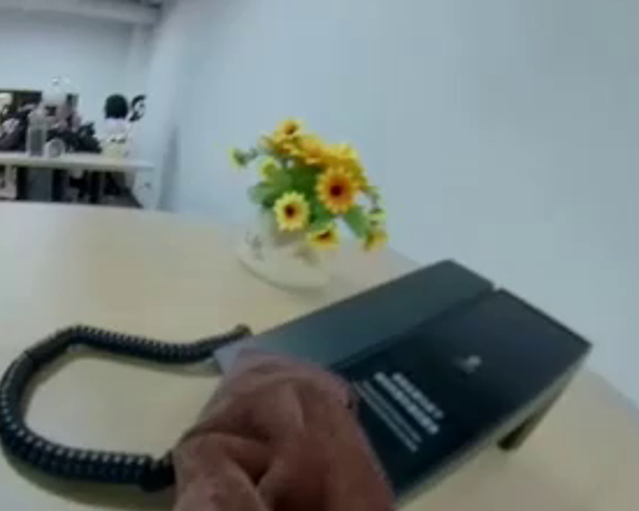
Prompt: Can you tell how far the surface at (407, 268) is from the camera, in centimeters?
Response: I'd estimate 80.7 cm.

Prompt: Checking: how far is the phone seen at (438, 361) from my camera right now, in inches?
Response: Somewhere near 7.0 in.

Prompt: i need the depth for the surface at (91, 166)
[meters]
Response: Maybe 1.257 m.

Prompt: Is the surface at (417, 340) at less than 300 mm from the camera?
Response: yes

